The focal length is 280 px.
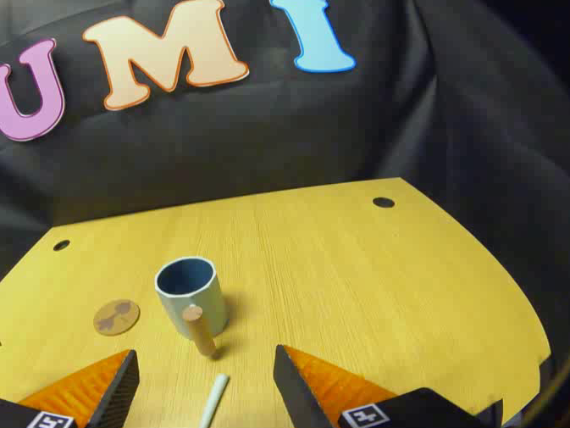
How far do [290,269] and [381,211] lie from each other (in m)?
0.27

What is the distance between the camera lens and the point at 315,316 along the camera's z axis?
1.086 ft

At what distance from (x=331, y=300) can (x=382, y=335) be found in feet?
0.30

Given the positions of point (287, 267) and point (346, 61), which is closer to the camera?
point (287, 267)

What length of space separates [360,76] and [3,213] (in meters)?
1.07

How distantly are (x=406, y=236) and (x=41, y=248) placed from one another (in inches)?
34.36

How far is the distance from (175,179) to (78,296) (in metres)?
0.40

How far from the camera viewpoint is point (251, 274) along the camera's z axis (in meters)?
0.42

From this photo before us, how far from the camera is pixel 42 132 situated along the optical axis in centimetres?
44.8

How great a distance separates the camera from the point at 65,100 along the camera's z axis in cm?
44.8

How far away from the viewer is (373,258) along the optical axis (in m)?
0.43

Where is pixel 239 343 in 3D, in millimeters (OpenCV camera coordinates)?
(-47, 180, 297)

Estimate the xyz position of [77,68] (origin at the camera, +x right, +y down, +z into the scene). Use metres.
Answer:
(-0.446, -0.426, 0.420)

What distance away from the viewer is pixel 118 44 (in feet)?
1.41

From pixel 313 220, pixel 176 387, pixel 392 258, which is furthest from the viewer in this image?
pixel 313 220

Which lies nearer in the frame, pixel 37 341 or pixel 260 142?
pixel 37 341

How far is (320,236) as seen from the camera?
49.8 cm

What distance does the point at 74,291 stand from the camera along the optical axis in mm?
370

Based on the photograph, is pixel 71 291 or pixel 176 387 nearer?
pixel 176 387

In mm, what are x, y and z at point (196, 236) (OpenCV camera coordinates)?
(-178, 50, 531)

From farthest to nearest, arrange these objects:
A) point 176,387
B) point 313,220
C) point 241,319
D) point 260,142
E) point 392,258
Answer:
point 260,142 > point 313,220 > point 392,258 > point 241,319 > point 176,387

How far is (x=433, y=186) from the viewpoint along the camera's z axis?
77.4 centimetres

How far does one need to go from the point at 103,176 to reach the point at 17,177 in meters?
0.26
